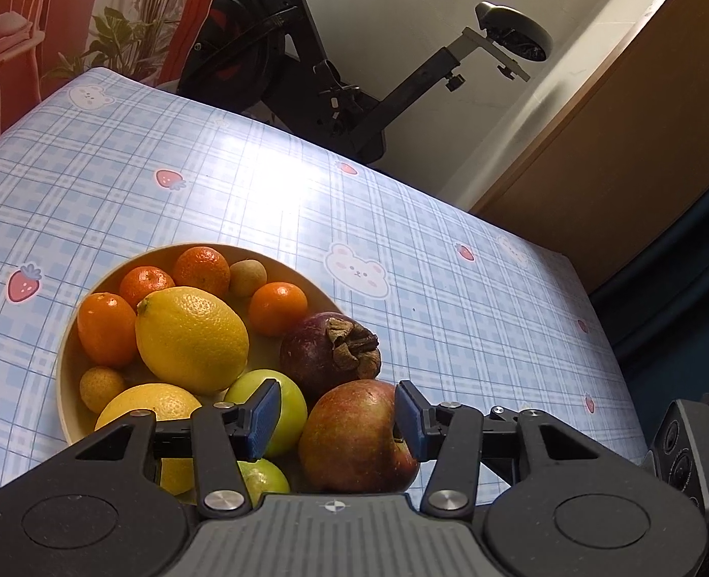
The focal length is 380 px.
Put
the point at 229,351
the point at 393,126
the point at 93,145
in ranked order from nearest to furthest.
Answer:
the point at 229,351 < the point at 93,145 < the point at 393,126

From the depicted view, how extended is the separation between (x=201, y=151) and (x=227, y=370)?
240 millimetres

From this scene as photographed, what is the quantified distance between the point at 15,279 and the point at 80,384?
0.094 metres

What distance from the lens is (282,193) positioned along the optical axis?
34.1 centimetres

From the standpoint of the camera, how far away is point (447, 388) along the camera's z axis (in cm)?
29.5

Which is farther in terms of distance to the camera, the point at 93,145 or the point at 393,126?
the point at 393,126

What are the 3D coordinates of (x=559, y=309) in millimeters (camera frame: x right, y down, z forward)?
(302, 29, 501)

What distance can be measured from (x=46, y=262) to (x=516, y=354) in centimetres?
42.5

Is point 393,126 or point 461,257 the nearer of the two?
point 461,257

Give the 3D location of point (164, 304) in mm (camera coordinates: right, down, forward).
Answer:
(-88, 7, 160)

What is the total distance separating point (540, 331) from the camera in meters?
0.433

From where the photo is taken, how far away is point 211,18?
0.862 meters

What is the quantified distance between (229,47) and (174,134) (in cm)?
82.4

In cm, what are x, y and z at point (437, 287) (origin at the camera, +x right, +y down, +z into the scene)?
(8.3, -0.1, 37.3)

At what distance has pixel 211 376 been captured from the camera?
0.545ft

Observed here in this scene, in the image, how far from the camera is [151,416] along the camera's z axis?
85 mm

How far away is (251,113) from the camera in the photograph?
3.759 ft

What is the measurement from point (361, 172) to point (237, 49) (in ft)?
2.610

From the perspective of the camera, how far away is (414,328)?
1.045 feet

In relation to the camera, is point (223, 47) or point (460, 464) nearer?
point (460, 464)

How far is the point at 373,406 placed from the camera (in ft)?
0.525

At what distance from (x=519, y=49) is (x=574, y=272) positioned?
570 mm

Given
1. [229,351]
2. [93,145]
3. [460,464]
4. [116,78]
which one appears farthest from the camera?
[116,78]
